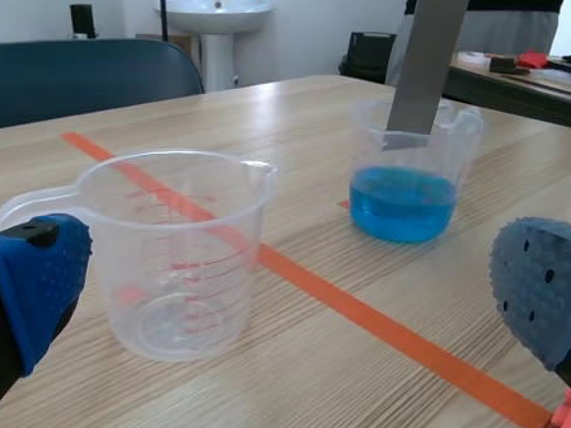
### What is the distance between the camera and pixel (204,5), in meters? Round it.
2.43 meters

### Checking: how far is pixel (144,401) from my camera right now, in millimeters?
223 millimeters

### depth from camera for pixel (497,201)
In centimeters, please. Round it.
46 centimeters

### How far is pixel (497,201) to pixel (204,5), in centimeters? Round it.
227 centimeters

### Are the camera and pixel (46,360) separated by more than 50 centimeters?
no

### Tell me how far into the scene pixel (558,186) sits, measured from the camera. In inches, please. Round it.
20 inches

